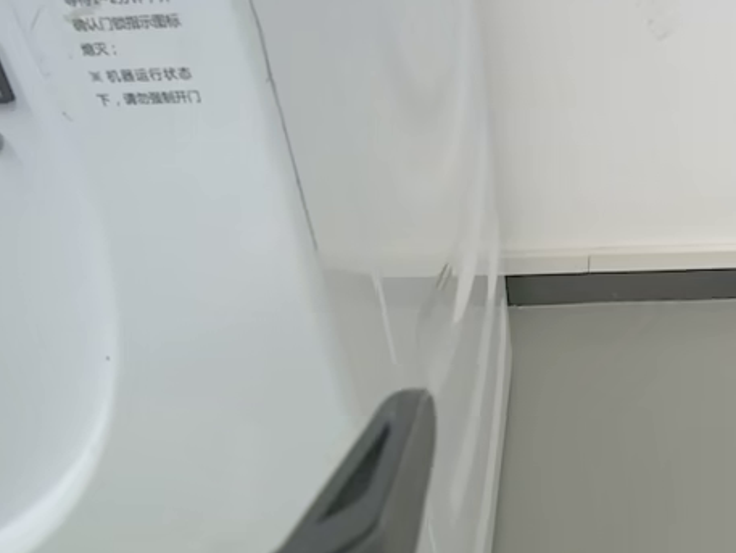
What is the depth value of point (42, 207)? Answer: 12.1 in.
Can you tell me which is farther away, point (537, 532) or point (145, 263)? Answer: Point (537, 532).
Tell me the distance from the viewpoint to point (152, 411). Answer: 12.7 in.
Need to know the nearer one: point (611, 20) or point (90, 202). Answer: Point (90, 202).
Report the depth value at point (417, 174). Answer: 17.1 in.
